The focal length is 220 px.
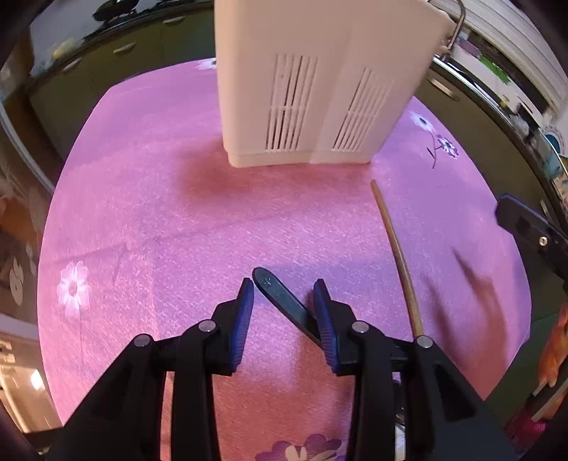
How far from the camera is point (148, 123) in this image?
0.185 m

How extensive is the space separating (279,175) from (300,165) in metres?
0.022

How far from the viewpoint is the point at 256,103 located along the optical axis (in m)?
0.113

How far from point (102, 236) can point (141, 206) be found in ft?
0.136

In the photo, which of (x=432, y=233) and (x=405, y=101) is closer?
(x=405, y=101)

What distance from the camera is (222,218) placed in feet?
0.478

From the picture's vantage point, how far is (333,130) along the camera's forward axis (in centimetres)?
14.2

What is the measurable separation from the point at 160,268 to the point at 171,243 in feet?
0.062

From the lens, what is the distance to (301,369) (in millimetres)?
109

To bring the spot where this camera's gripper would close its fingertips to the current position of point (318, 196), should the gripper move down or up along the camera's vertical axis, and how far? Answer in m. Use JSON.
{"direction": "up", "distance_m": 0.062}

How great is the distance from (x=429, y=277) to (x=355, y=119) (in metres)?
0.135

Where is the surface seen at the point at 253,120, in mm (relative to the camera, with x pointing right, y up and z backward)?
(-18, 71, -125)

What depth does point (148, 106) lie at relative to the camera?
0.201 metres

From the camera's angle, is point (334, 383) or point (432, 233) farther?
point (432, 233)

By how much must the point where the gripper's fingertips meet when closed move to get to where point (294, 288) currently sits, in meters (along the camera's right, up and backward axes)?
(0.008, 0.001, 0.000)

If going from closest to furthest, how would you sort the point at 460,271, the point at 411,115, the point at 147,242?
1. the point at 147,242
2. the point at 460,271
3. the point at 411,115

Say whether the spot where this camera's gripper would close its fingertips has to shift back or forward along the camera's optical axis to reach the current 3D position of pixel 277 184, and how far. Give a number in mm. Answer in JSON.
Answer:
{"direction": "forward", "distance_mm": 33}

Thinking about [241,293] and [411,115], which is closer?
[241,293]

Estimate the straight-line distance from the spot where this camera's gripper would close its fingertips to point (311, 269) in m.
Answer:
0.023

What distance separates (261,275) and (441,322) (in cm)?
14.7

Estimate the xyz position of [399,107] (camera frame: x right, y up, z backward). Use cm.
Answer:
(8.6, 9.1, -12.3)

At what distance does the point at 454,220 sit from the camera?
0.178m

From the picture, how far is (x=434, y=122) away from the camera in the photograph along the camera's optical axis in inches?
10.93

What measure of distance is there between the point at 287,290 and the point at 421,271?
109 mm

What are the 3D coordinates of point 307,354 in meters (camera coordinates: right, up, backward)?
(0.015, -0.071, -0.114)

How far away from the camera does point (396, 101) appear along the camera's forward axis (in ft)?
0.386

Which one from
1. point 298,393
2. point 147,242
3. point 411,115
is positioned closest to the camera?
point 298,393
